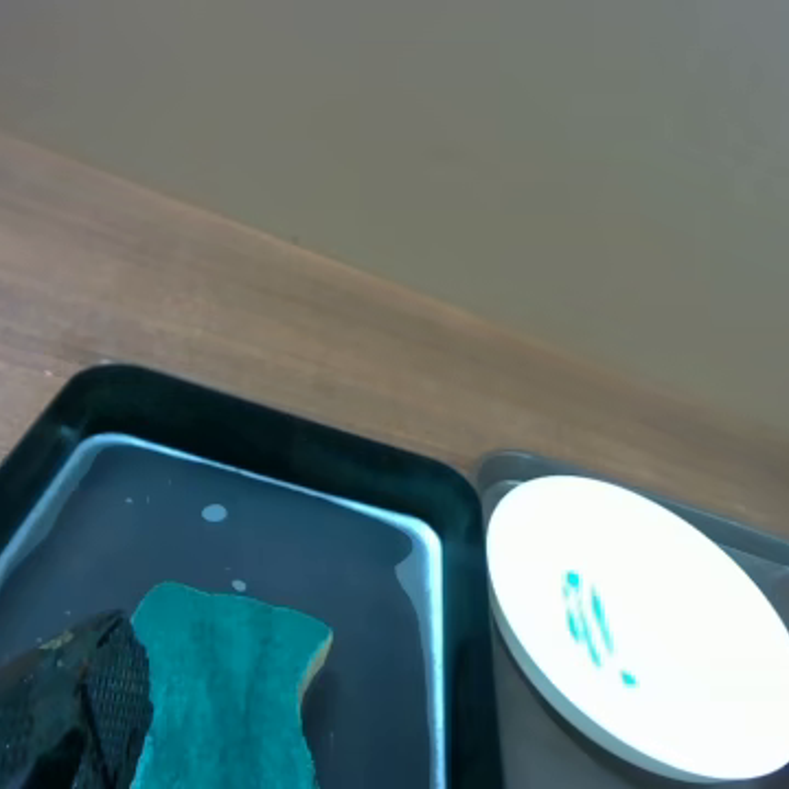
Suppose the image is cut down the middle and the two halves trade places. Would the sponge at (x=226, y=680) then sit in the left-hand half?
no

Pulling the sponge at (x=226, y=680) to centre it in the picture: is the trailing edge its left or right side?
left

Sorting the image centre and the plate at (x=643, y=625) by x ascending, which comes first, the centre or the object?
the centre

